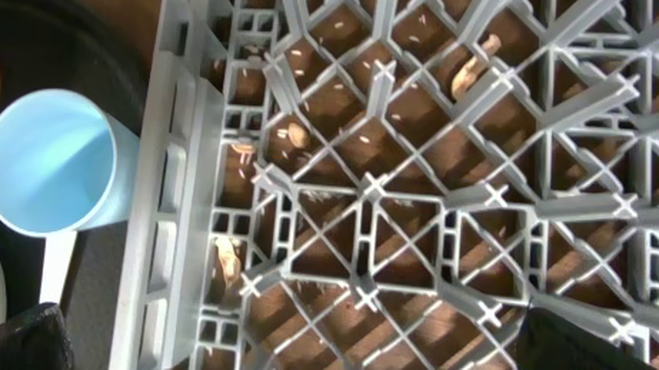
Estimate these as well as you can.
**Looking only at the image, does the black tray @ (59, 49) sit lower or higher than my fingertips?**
Higher

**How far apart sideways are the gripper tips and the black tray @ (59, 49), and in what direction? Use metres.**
Left 0.169 metres

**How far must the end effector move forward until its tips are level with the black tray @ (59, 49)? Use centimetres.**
27.1 centimetres

